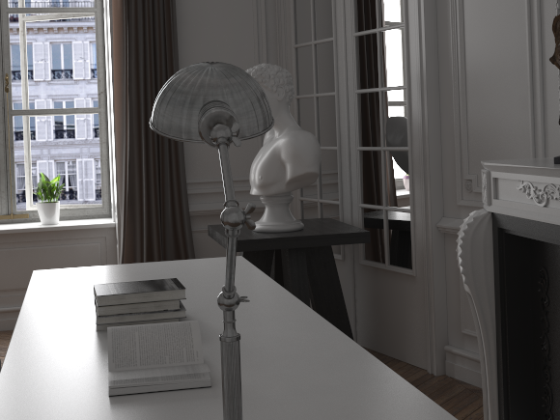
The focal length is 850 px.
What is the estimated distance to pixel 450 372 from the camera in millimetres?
4493

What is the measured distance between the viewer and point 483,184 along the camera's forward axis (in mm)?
3630

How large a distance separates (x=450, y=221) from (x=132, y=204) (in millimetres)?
2160

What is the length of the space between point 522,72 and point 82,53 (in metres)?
6.03

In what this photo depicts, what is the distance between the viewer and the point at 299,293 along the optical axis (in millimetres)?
4552

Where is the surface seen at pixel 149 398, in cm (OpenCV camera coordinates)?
(-28, 40, 187)

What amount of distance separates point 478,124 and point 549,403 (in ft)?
4.56

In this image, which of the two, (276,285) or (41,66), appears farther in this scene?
(41,66)

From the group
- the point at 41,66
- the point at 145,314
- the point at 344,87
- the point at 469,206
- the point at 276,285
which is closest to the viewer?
the point at 145,314

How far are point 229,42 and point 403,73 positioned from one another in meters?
1.57

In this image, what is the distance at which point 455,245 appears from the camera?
4414 millimetres

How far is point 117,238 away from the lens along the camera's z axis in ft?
18.9

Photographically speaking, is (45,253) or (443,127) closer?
(443,127)

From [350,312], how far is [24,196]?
488 cm

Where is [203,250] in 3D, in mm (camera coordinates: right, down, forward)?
(-517, 270, 5787)

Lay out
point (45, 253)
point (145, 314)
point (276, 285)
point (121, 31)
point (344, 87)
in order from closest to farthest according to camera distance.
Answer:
point (145, 314)
point (276, 285)
point (344, 87)
point (121, 31)
point (45, 253)

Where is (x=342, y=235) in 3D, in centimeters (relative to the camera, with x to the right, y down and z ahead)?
(32, 13, 449)

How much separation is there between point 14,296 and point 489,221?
3.61 m

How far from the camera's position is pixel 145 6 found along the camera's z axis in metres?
5.48

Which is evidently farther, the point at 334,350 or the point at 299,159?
the point at 299,159

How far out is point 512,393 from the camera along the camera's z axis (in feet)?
11.5

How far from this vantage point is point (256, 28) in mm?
5729

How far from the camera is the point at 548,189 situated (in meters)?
3.09
